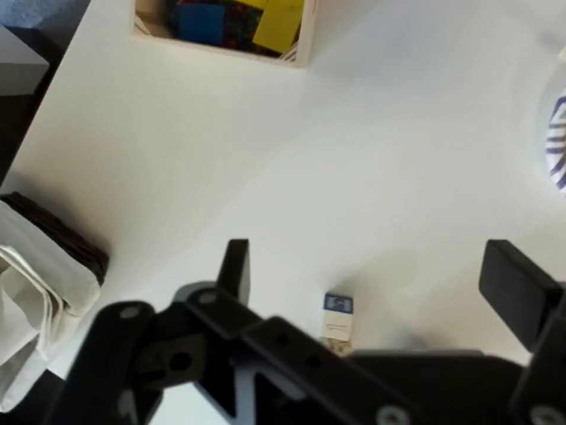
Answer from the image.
How much depth separates the spot at (464, 91) from the basket at (59, 231), in inches? Answer in a sentence. Answer: The extra depth of the basket at (59, 231) over the spot at (464, 91) is 2.4 in.
What is the distance between the camera and the spot at (403, 117), in inches? Answer in a sentence. Answer: From the viewpoint of this photo, the spot at (403, 117) is 14.8 in away.
So which is further, the spot at (413, 369) or the spot at (228, 172)? Answer in a sentence. Answer: Of the spot at (413, 369) and the spot at (228, 172), the one sitting further away is the spot at (228, 172).
Work out how far the spot at (464, 91) is from the spot at (276, 141). [inches] Reply in plain English. Answer: Straight-line distance, the spot at (464, 91) to the spot at (276, 141): 6.5 in.
